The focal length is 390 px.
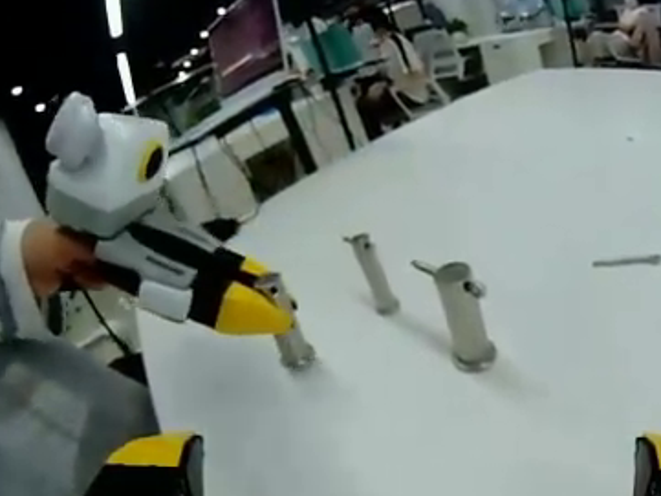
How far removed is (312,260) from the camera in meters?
0.406

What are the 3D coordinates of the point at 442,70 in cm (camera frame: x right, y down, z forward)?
(99.1, -171.1, 331.8)

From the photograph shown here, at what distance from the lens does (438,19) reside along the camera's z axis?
16.613 ft

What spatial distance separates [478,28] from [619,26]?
7.776 ft

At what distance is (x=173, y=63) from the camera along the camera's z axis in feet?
15.766

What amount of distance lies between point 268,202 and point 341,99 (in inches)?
66.78

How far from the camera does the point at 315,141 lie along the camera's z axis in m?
2.171

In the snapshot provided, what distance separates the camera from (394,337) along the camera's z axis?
0.842 ft

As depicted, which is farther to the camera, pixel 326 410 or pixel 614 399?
pixel 326 410

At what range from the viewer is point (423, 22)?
505.5cm

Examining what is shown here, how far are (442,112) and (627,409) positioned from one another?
0.752 metres

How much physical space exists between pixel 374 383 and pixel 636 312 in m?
0.170

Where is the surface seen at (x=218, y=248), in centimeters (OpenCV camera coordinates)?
(-8.0, -0.1, 26.9)

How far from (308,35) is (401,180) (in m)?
1.698

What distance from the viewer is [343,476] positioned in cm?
17.8

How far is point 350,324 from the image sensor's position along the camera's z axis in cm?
28.7

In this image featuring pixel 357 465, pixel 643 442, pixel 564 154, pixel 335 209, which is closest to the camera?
pixel 643 442

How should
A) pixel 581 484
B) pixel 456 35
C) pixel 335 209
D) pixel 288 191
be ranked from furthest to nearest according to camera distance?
pixel 456 35
pixel 288 191
pixel 335 209
pixel 581 484

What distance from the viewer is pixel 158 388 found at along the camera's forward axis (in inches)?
12.50

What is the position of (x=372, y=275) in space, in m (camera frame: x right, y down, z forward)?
(0.029, 0.019, 0.266)

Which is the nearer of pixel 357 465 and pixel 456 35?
pixel 357 465

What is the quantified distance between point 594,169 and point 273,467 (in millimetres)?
409

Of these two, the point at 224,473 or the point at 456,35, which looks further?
the point at 456,35
